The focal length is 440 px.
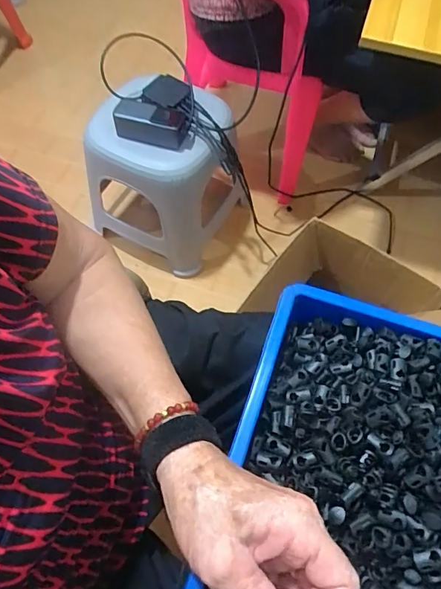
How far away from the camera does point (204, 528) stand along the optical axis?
0.253 m

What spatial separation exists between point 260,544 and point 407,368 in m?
0.191

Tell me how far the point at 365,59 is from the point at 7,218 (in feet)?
2.624

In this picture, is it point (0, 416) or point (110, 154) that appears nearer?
point (0, 416)

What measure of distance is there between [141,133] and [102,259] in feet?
1.729

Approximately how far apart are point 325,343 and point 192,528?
20.0cm

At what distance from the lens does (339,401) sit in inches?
14.03

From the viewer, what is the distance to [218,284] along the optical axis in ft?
3.555

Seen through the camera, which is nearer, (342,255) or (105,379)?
(105,379)

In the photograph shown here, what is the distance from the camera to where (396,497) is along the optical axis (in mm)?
319

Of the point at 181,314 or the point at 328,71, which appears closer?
the point at 181,314

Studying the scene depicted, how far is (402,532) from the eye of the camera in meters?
0.312

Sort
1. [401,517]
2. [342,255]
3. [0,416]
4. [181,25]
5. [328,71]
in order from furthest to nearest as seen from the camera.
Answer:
[181,25] → [328,71] → [342,255] → [401,517] → [0,416]

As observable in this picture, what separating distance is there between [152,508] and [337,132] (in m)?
1.169

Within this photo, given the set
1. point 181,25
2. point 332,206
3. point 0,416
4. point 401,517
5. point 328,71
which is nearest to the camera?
point 0,416

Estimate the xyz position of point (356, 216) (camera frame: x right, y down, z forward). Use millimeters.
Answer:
(360, -208, 1165)

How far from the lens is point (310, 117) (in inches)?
42.17

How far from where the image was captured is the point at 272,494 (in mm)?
261

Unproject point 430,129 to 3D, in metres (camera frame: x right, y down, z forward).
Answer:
(0.587, -0.461, 1.231)

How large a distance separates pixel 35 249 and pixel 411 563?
346 millimetres

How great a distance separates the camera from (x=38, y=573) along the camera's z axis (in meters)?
0.336

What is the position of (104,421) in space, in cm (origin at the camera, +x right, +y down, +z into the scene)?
(-10.7, 11.7, 40.7)

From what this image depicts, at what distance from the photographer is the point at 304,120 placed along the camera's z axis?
108.1cm
